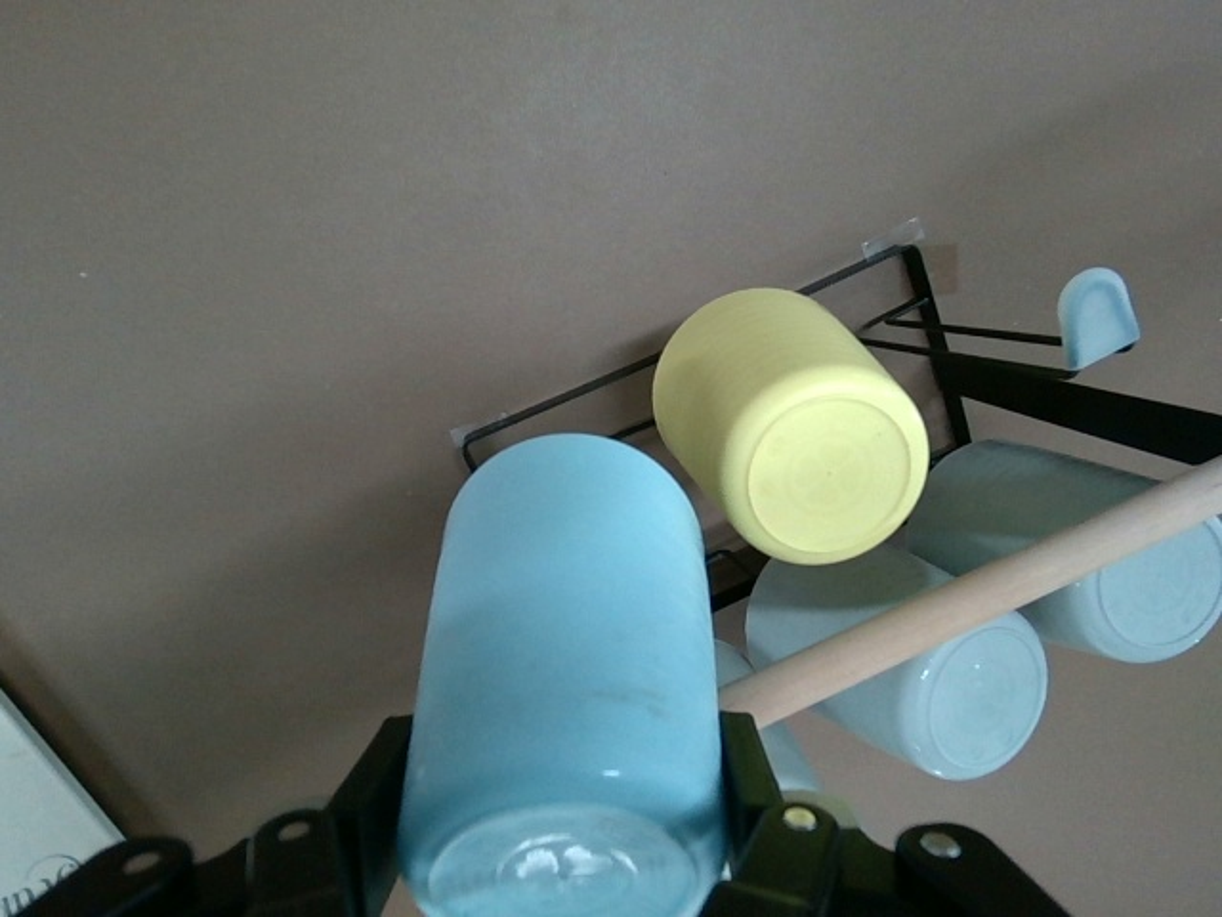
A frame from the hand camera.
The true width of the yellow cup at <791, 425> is 2.3 inches.
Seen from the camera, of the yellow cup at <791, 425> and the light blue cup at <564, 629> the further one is the yellow cup.
